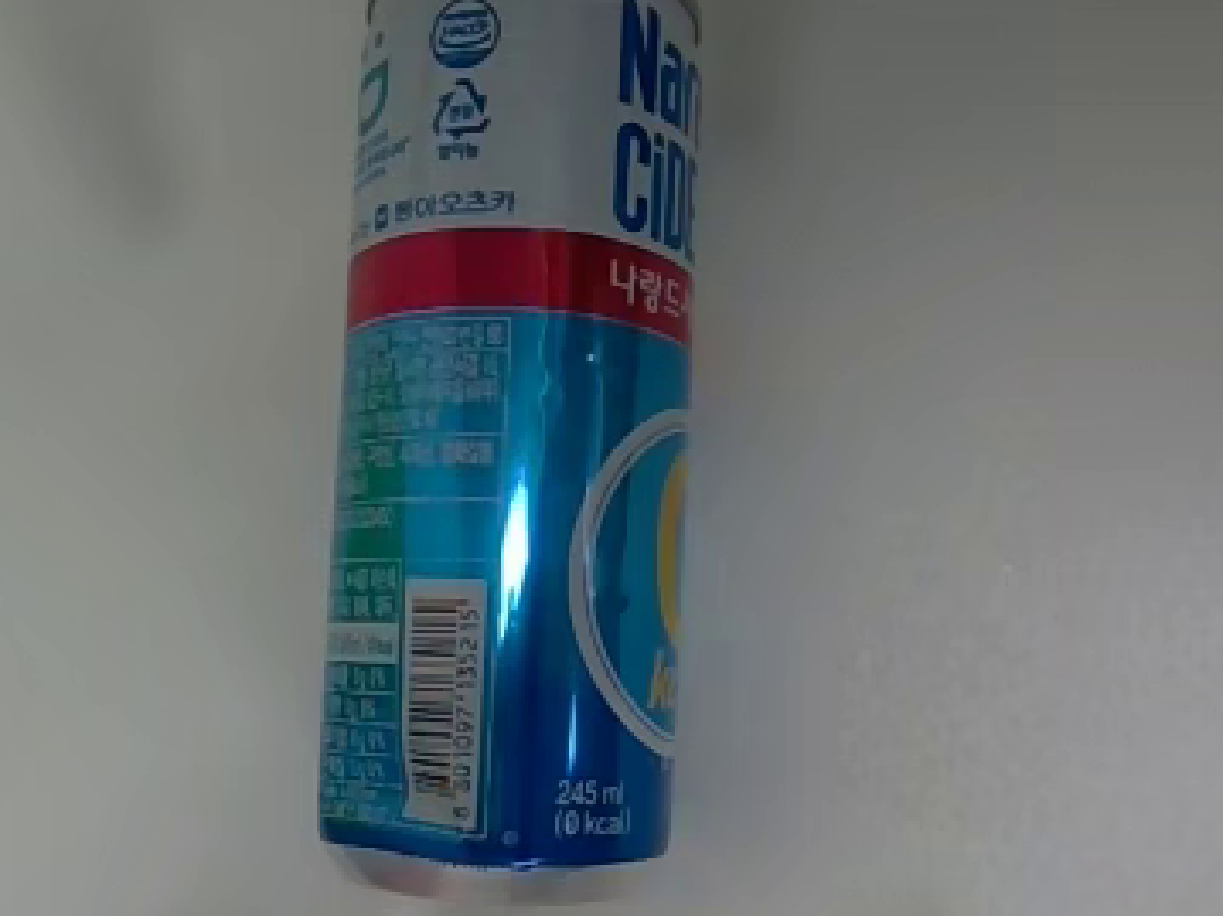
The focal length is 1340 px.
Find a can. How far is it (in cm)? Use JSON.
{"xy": [522, 246], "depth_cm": 18.0}
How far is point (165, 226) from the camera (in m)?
0.248
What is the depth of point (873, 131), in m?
0.217
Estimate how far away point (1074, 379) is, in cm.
20.7
